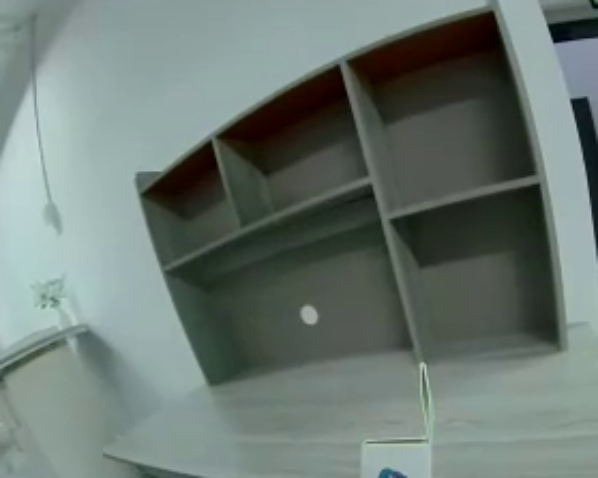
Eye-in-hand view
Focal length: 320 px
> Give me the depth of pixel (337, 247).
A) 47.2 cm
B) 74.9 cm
B
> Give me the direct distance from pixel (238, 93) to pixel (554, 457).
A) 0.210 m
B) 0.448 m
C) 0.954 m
C
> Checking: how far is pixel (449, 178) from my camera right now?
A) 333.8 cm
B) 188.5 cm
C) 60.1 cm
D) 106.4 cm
C
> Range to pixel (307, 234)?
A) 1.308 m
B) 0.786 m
B
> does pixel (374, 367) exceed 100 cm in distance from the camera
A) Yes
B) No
B
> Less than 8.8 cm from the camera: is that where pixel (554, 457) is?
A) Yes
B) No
B
